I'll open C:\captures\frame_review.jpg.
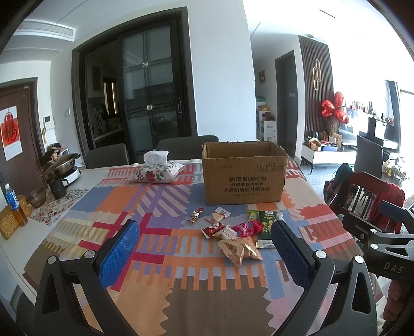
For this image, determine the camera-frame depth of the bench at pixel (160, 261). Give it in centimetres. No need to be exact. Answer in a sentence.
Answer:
From where the picture was taken, the bench at pixel (160, 261) is about 29 cm away.
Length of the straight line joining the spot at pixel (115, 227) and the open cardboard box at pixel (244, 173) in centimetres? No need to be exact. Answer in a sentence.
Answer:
distance from the spot at pixel (115, 227) to the open cardboard box at pixel (244, 173) is roughly 39 cm
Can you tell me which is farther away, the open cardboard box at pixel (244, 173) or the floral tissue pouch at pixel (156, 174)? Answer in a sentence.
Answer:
Of the open cardboard box at pixel (244, 173) and the floral tissue pouch at pixel (156, 174), the more distant from the viewpoint is the floral tissue pouch.
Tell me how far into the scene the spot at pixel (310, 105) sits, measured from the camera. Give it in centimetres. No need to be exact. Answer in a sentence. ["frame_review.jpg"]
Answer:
The range from the camera to the spot at pixel (310, 105) is 195 cm.
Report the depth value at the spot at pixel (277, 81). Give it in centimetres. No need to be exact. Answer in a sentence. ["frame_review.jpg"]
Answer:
The spot at pixel (277, 81) is at a depth of 278 cm.
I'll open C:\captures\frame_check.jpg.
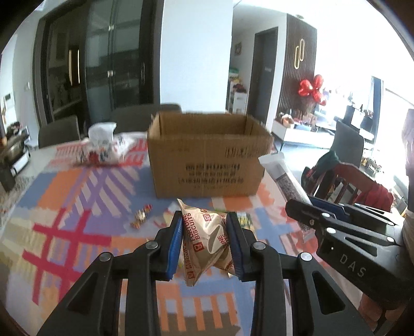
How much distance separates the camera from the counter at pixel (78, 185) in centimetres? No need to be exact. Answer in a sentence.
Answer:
The depth of the counter at pixel (78, 185) is 34 cm.
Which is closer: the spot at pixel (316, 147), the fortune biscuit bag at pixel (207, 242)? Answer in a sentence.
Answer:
Between the spot at pixel (316, 147) and the fortune biscuit bag at pixel (207, 242), the one that comes first in depth is the fortune biscuit bag at pixel (207, 242).
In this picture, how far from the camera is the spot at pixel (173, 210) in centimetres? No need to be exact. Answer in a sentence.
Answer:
In camera coordinates, the spot at pixel (173, 210) has a depth of 30 cm.
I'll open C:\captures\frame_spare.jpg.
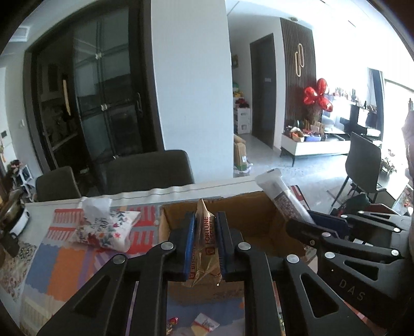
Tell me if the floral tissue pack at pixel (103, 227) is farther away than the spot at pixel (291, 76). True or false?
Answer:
False
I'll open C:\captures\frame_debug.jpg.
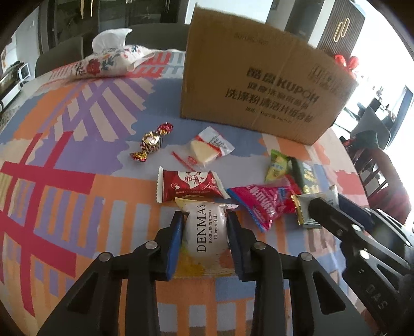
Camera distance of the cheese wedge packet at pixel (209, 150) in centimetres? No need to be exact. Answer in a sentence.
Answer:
The cheese wedge packet at pixel (209, 150) is at a depth of 17 cm.
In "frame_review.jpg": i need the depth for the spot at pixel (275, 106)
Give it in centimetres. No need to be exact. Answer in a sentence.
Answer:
The distance between the lens and the spot at pixel (275, 106) is 321 cm.
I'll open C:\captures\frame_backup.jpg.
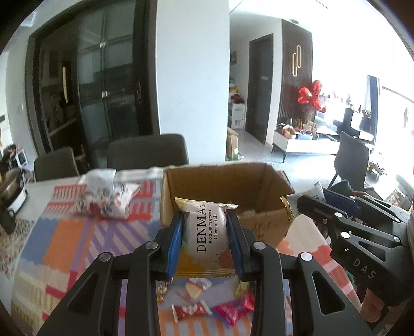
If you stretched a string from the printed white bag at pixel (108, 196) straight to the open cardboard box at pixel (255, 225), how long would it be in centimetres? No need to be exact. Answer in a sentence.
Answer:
The actual distance between the printed white bag at pixel (108, 196) and the open cardboard box at pixel (255, 225) is close to 37 cm.
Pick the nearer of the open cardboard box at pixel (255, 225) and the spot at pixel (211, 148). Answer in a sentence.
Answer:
For the open cardboard box at pixel (255, 225) versus the spot at pixel (211, 148), closer to the camera is the open cardboard box at pixel (255, 225).
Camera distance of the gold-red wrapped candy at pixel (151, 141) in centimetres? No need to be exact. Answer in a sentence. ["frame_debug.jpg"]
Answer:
The gold-red wrapped candy at pixel (151, 141) sits 15 cm from the camera.
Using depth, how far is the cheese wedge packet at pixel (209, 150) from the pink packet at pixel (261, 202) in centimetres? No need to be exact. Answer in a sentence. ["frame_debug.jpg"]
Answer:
Going straight from the cheese wedge packet at pixel (209, 150) to the pink packet at pixel (261, 202) covers 8 cm.
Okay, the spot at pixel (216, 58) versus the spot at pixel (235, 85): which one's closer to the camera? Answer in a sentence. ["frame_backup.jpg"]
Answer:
Checking the spot at pixel (216, 58) against the spot at pixel (235, 85), the one with less depth is the spot at pixel (216, 58).
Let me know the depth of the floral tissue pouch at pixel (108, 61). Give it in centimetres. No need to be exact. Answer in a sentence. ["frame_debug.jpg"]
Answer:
The distance between the lens and the floral tissue pouch at pixel (108, 61) is 22 cm.
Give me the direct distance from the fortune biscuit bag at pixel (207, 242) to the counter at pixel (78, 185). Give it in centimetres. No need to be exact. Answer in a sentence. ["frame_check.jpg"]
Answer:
Between the fortune biscuit bag at pixel (207, 242) and the counter at pixel (78, 185), the distance is 43 cm.
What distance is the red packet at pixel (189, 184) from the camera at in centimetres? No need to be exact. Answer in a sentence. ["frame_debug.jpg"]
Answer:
From where the picture was taken, the red packet at pixel (189, 184) is about 13 cm away.
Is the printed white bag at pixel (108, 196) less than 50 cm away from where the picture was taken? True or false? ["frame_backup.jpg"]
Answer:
True
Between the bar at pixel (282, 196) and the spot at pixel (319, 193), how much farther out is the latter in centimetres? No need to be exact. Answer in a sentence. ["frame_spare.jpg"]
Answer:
The front-to-back separation from the bar at pixel (282, 196) back to the spot at pixel (319, 193) is 139 cm.
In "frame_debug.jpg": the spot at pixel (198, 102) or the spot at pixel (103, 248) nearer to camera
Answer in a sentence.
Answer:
The spot at pixel (198, 102) and the spot at pixel (103, 248) differ in depth, and the closer of them is the spot at pixel (103, 248).
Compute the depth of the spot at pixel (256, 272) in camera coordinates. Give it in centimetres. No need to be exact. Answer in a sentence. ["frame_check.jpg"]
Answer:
The z-distance from the camera to the spot at pixel (256, 272) is 6 cm.
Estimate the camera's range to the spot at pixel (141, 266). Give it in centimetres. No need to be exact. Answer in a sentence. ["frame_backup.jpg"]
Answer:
The spot at pixel (141, 266) is at a depth of 6 cm.
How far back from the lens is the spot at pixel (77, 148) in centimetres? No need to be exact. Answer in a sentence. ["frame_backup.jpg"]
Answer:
Seen from the camera, the spot at pixel (77, 148) lies at a depth of 182 cm.
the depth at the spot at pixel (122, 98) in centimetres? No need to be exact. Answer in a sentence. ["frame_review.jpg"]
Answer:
In camera coordinates, the spot at pixel (122, 98) has a depth of 144 cm.
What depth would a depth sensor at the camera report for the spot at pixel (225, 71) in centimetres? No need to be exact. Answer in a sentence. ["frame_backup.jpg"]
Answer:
The estimated depth of the spot at pixel (225, 71) from the camera is 110 cm.
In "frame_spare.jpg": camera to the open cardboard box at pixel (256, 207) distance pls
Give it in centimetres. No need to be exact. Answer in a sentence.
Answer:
The open cardboard box at pixel (256, 207) has a depth from the camera of 29 cm.
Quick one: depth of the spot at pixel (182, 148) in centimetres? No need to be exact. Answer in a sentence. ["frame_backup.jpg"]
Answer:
The spot at pixel (182, 148) appears at a camera distance of 66 cm.
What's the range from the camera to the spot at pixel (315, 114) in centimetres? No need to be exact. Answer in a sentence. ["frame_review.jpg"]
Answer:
The spot at pixel (315, 114) sits 200 cm from the camera.
